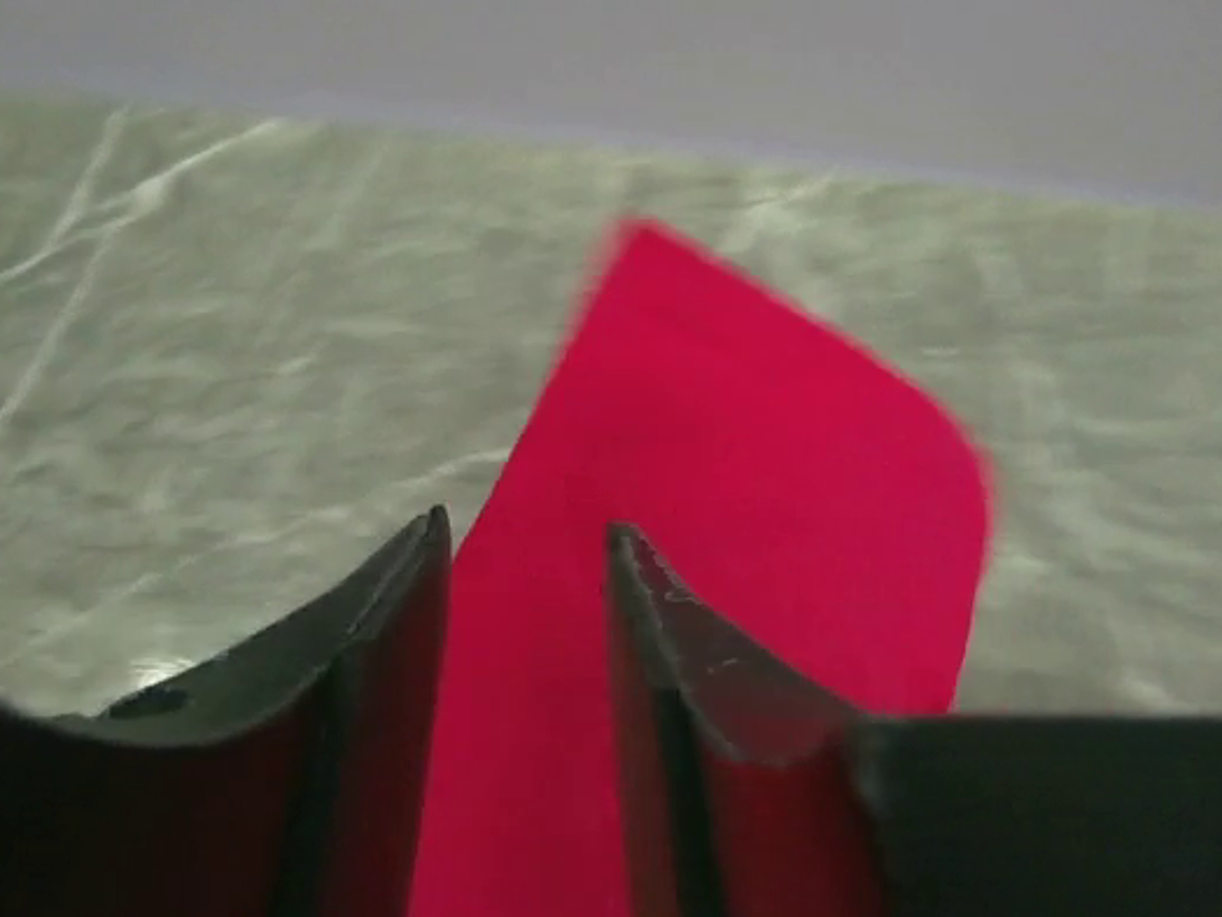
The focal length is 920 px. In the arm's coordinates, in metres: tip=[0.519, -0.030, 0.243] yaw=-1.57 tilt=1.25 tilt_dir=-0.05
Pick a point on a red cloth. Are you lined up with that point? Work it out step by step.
Red cloth: at (857, 481)
Going straight down, the gripper lands at: (454, 676)
Offset right in the image ≈ 0.167 m
Offset up in the image ≈ 0.085 m
Image right, in the arm's axes = (cos(yaw), sin(yaw)) = (cos(-1.57), sin(-1.57)) = (0.001, -1.000)
Image up, in the arm's axes = (-sin(yaw), cos(yaw)) = (1.000, 0.001)
Move = offset right × image right + offset up × image up = 0.167 × (0.001, -1.000) + 0.085 × (1.000, 0.001) = (0.085, -0.167) m
New position = tip + move = (0.519, -0.030) + (0.085, -0.167) = (0.604, -0.197) m
Distance to move = √(0.085² + (-0.167)²) = 0.187 m
Lined up (within 0.02 m)? 0.187 ≥ 0.02, so no
